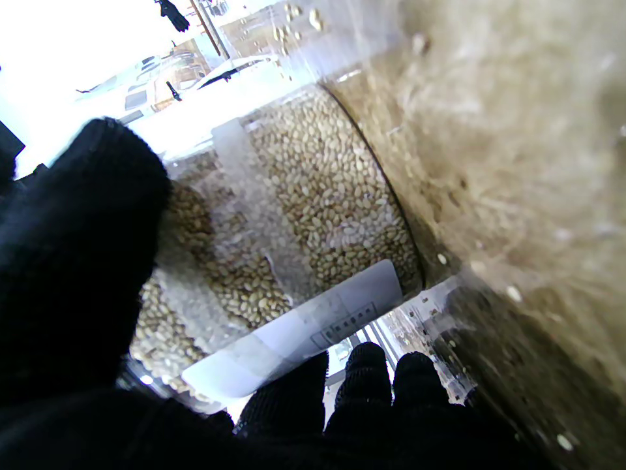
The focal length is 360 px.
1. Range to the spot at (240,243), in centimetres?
8.5
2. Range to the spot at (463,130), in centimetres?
4.7
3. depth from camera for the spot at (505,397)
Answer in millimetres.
84
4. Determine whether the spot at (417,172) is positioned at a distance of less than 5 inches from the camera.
yes
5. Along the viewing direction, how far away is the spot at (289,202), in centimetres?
8.6
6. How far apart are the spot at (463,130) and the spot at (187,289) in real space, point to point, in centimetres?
6.5
